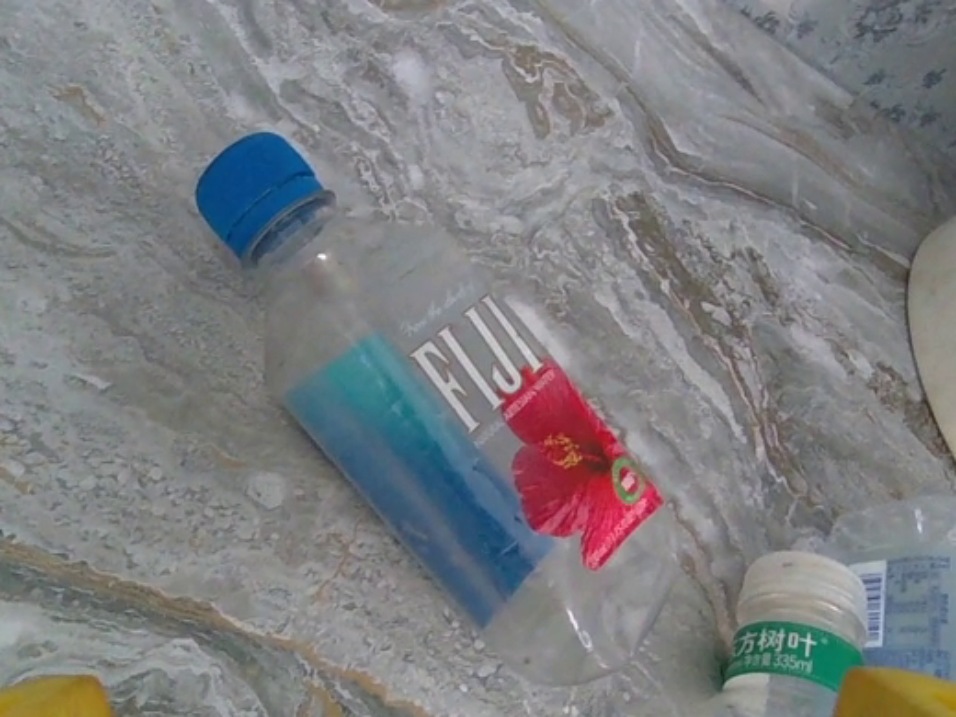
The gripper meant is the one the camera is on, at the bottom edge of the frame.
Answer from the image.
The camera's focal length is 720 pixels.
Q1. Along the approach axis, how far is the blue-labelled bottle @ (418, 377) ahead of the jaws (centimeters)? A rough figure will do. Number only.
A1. 9

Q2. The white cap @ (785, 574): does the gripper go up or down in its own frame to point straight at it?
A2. down

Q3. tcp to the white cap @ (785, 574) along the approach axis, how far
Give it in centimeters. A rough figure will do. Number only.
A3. 13

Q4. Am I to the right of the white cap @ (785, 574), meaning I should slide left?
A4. No.

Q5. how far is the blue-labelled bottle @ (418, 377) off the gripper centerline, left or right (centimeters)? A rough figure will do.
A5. 1 to the left

